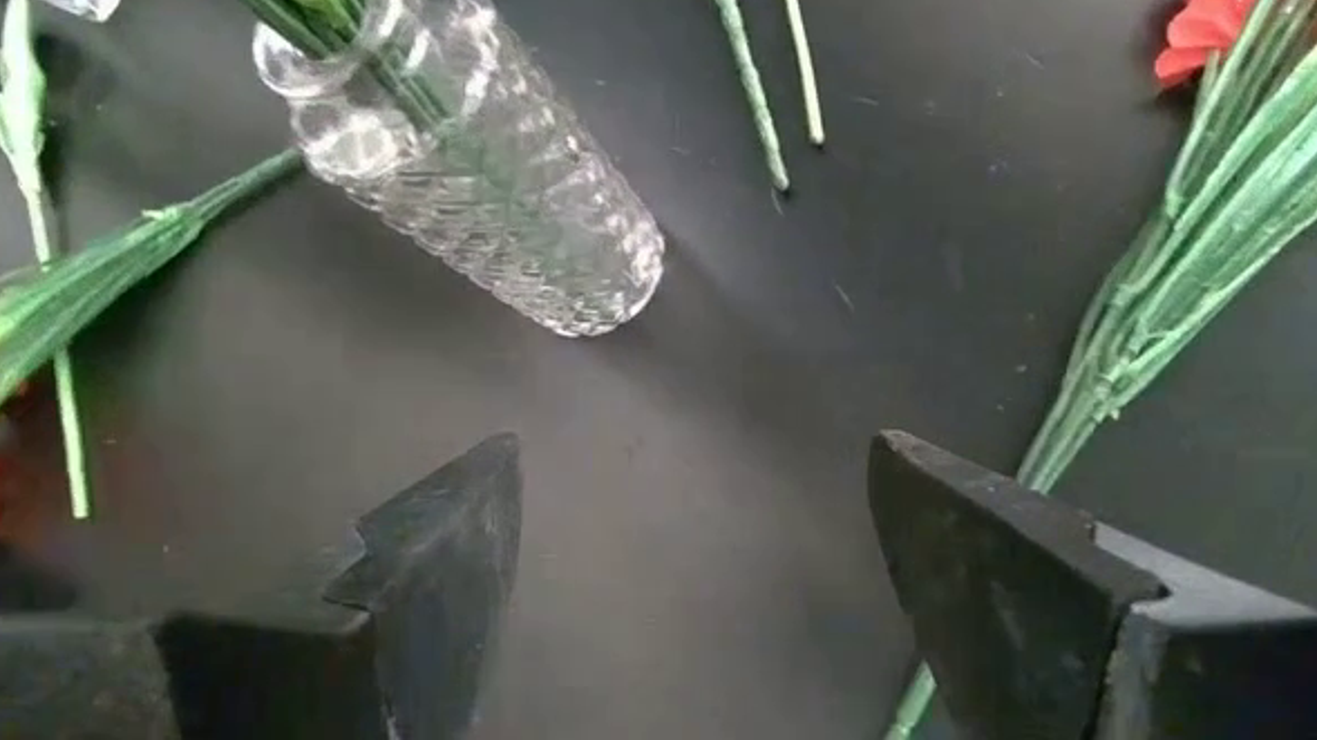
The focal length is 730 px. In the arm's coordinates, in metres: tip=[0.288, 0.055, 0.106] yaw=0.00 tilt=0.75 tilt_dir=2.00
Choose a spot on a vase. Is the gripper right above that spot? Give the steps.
Vase: at (437, 128)
Going straight down, the gripper lands at: (819, 509)
Error right in the picture ≈ -0.053 m
Error up in the picture ≈ 0.068 m
Picture right, in the arm's axes = (cos(yaw), sin(yaw)) = (cos(0.00), sin(0.00)) = (1.000, 0.000)
Picture up, in the arm's axes = (-sin(yaw), cos(yaw)) = (0.000, 1.000)
Move = error right × picture right + error up × picture up = -0.053 × (1.000, 0.000) + 0.068 × (0.000, 1.000) = (-0.053, 0.068) m
Target = tip + move = (0.288, 0.055) + (-0.053, 0.068) = (0.235, 0.123) m
Length of the move = √((-0.053)² + 0.068²) = 0.086 m
Lined up (within 0.02 m)? 0.086 ≥ 0.02, so no
